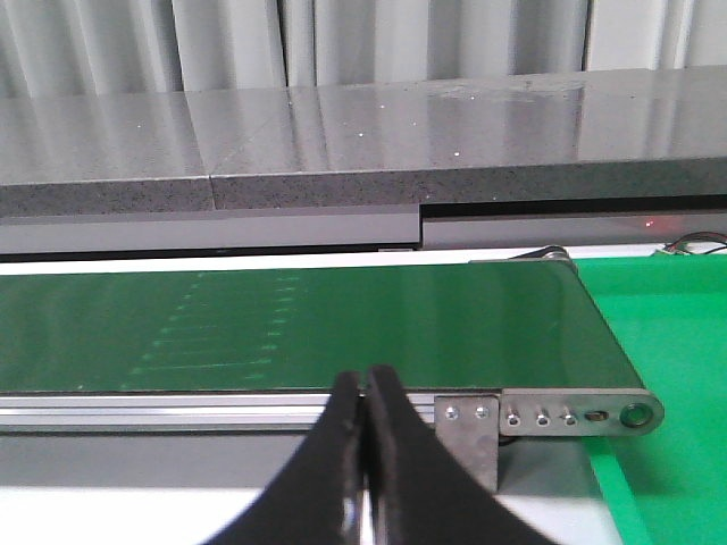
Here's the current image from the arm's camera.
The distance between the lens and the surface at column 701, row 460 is 328mm.
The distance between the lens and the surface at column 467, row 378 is 305mm.
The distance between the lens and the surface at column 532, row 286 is 390mm.
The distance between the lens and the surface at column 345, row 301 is 388mm.
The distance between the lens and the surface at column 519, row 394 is 292mm.
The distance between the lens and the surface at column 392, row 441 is 84mm.
